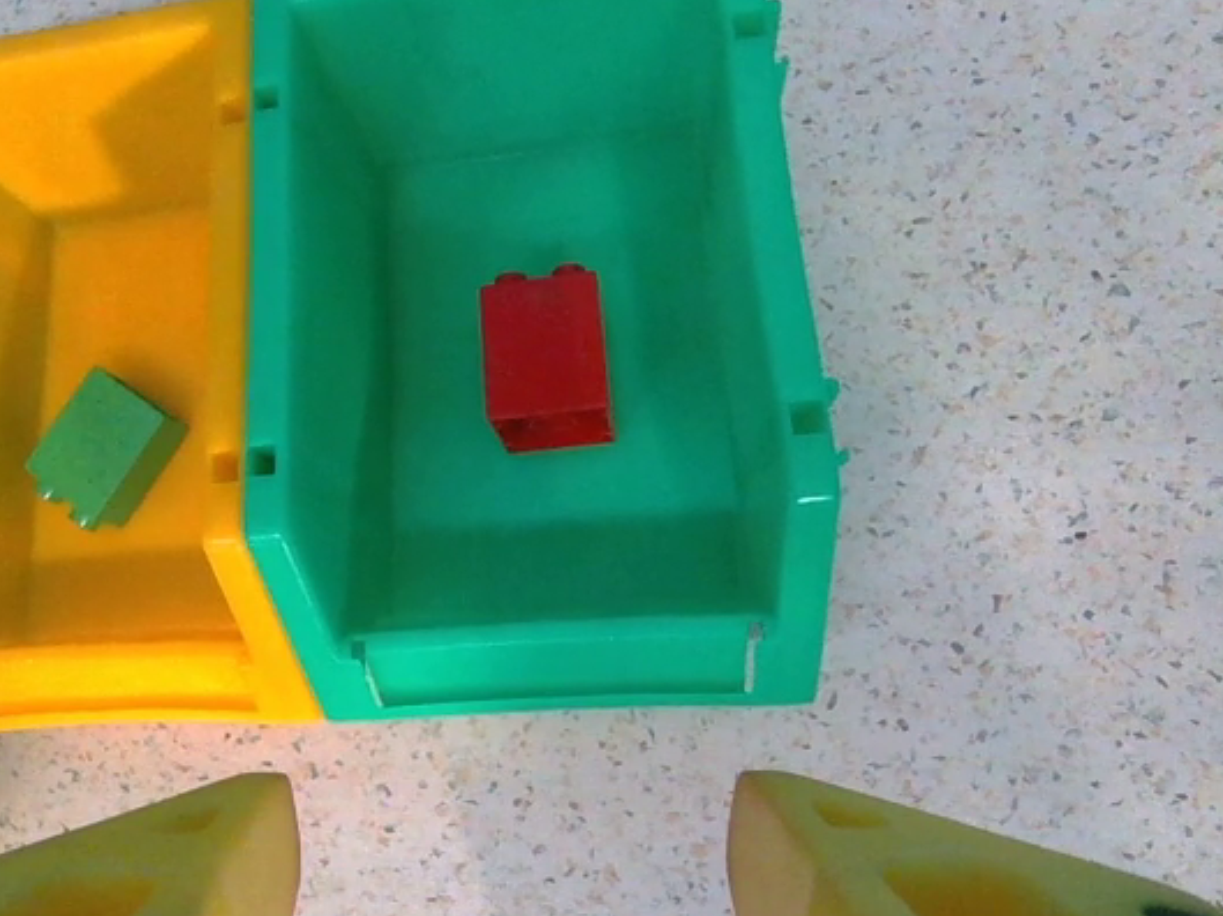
In the frame, is the red lego at x=546, y=357 to the right or to the left of the green lego at x=107, y=449?
[a] left [b] right
Answer: b
Quick check: is the green lego at x=107, y=449 less than 7 cm wide?
[a] No [b] Yes
Answer: b
Is the red lego at x=546, y=357 thinner than 1.8 cm in width?
[a] No [b] Yes
Answer: a
